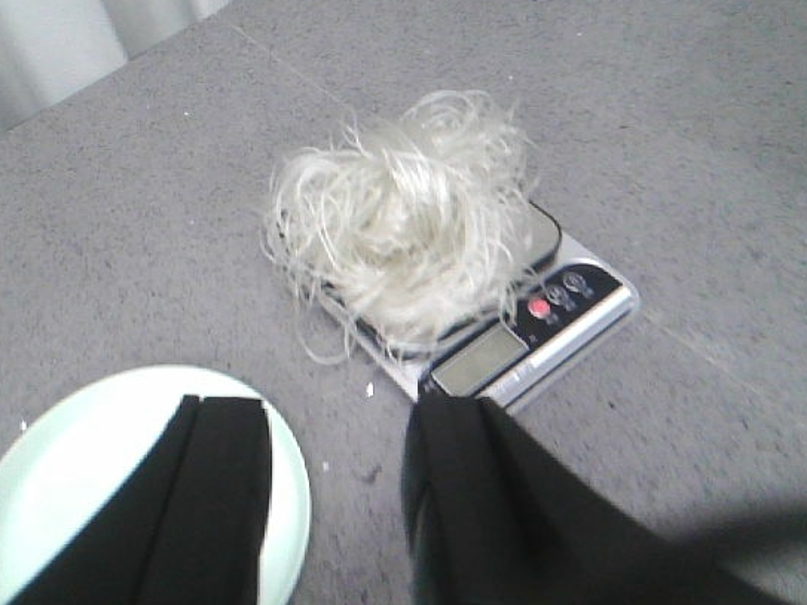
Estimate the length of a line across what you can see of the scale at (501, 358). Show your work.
Real size ~ 14.6 cm
Edge pixels: (405, 388), (598, 257)
Apparent size = sqrt((598 - 405)**2 + (388 - 257)**2) = 233 px
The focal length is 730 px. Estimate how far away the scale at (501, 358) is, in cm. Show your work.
Depth = focal length * real size / apparent size = 730 * 14.6 / 233 = 45.7 cm
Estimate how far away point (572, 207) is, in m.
0.503
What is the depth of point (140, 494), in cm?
8.8
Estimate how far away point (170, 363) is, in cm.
46.8
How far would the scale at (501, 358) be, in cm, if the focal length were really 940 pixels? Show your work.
Depth = focal length * real size / apparent size = 940 * 14.6 / 233 = 58.9 cm
